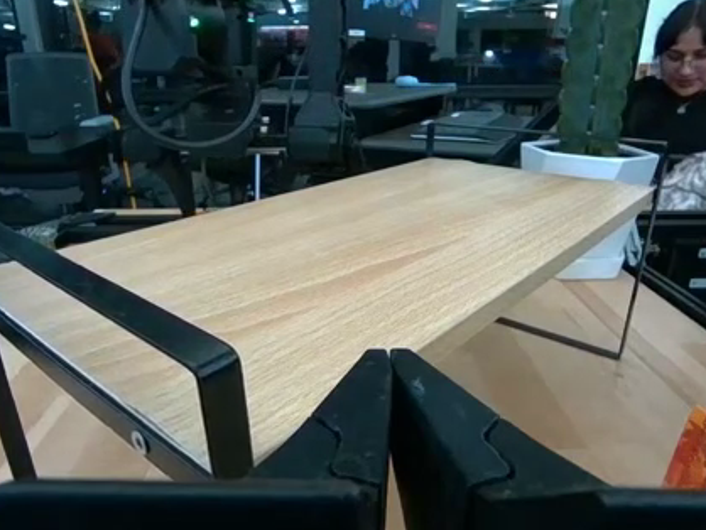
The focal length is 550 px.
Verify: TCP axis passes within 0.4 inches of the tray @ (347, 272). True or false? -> false
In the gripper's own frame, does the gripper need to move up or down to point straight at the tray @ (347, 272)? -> down
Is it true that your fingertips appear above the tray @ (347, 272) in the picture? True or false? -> false
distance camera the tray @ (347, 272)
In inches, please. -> 9.5 inches
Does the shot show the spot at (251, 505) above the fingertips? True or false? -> false
